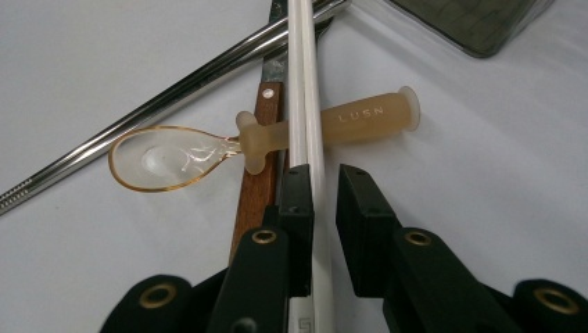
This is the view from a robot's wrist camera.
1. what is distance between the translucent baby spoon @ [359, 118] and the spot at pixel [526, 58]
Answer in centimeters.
10.8 cm
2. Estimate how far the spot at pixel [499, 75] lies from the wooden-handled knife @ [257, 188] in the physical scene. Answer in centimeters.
13.9 cm
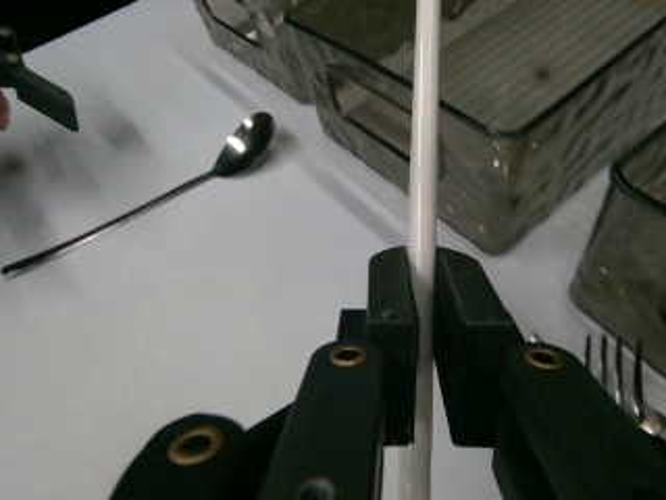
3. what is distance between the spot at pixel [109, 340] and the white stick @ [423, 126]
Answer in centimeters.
20.8 cm
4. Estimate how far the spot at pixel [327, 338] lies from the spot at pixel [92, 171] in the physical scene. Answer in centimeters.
22.6 cm
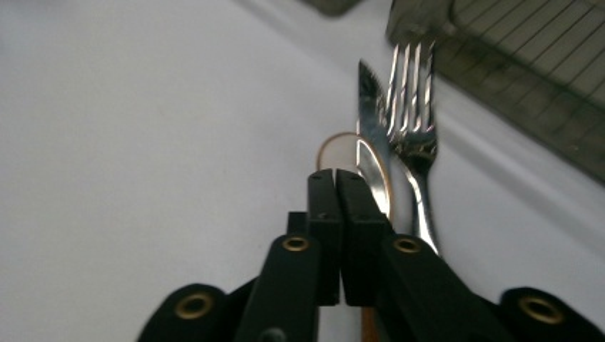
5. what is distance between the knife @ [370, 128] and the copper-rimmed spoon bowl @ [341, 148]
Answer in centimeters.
1.8 cm
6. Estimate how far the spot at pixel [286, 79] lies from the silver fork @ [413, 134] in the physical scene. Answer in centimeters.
7.5 cm
